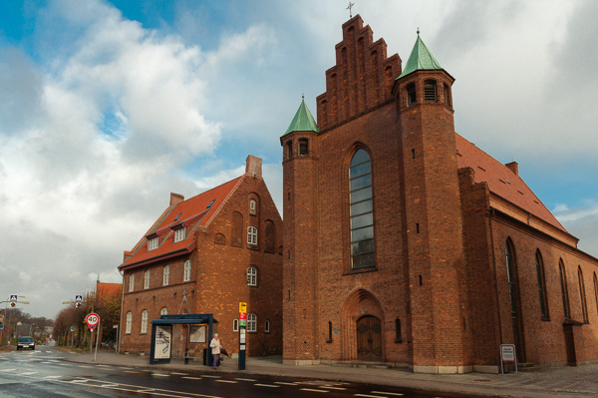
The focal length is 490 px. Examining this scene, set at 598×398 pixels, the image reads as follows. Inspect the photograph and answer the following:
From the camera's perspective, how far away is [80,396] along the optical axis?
11.4 m

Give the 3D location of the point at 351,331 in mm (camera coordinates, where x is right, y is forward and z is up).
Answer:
(2736, 25453, -6932)

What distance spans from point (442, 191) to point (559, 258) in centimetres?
1476

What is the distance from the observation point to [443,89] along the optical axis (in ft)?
78.3

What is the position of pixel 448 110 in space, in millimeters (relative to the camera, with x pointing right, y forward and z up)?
(7377, 23938, 4362)

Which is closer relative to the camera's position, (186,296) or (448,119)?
(448,119)

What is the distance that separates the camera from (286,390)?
13.6 metres

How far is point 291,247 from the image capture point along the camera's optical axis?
27625mm

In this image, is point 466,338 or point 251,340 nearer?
point 466,338

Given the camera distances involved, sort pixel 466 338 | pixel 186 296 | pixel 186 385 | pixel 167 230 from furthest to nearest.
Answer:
1. pixel 167 230
2. pixel 186 296
3. pixel 466 338
4. pixel 186 385

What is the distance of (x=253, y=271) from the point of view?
35281 mm

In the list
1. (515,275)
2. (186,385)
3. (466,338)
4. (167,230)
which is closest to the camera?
(186,385)

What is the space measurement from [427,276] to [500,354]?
4209 mm

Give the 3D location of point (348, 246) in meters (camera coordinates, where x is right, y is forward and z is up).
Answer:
(2.70, 26.59, -2.61)

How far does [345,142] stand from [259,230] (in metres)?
11.6

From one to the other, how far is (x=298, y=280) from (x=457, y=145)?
1394 centimetres

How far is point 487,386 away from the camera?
15.7 m

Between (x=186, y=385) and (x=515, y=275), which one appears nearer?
(x=186, y=385)

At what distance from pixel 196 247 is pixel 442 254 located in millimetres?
16998

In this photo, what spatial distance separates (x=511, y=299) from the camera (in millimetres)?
24609

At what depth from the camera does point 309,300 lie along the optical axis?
86.9 ft

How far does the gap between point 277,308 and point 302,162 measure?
12532 mm

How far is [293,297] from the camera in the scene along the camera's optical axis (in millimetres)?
26578
